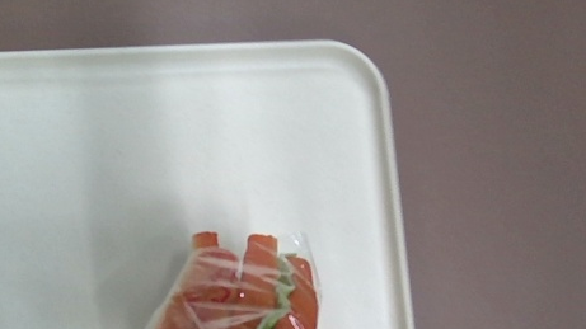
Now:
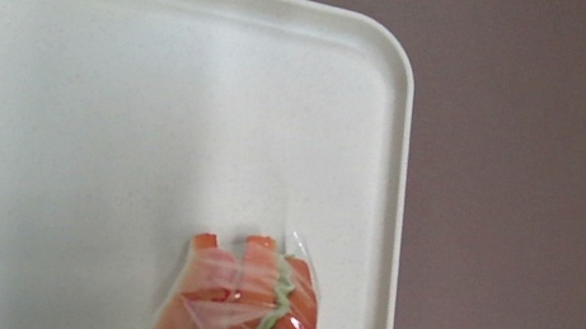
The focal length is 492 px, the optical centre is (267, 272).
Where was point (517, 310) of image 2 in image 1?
[511, 257]
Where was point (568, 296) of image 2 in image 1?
[553, 235]
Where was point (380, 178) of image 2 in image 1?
[374, 175]
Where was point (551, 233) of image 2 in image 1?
[528, 185]
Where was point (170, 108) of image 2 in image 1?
[191, 160]
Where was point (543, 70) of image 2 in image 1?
[497, 42]
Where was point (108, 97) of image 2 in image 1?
[140, 163]
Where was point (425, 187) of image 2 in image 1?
[413, 172]
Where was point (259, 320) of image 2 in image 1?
moved
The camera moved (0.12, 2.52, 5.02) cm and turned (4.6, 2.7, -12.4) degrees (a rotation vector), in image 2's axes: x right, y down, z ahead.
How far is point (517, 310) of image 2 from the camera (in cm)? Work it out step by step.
Match in image 1: (511, 257)
Lens distortion: small
Without the rotation = (511, 257) rotated by (-4.6, -2.7, 12.4) degrees = (477, 346)
Disparity in x = 477 − 517 = -40 px
Pixels from centre = 477 − 267 = 210 px
Depth = (focal length × move right − pixels from centre × move ahead) ÷ disparity = (492 × 0.12 − 210 × 5.02) ÷ (-40) = (59.04 − 1054.2) ÷ (-40) = -995.16 ÷ (-40) = 24.9 cm
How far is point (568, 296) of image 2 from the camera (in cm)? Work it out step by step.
Match in image 1: (553, 235)
Lens distortion: small
Without the rotation = (553, 235) rotated by (-4.6, -2.7, 12.4) degrees = (521, 333)
Disparity in x = 521 − 568 = -47 px
Pixels from centre = 521 − 267 = 254 px
Depth = (focal length × move right − pixels from centre × move ahead) ÷ disparity = (492 × 0.12 − 254 × 5.02) ÷ (-47) = (59.04 − 1275.08) ÷ (-47) = -1216.04 ÷ (-47) = 25.9 cm
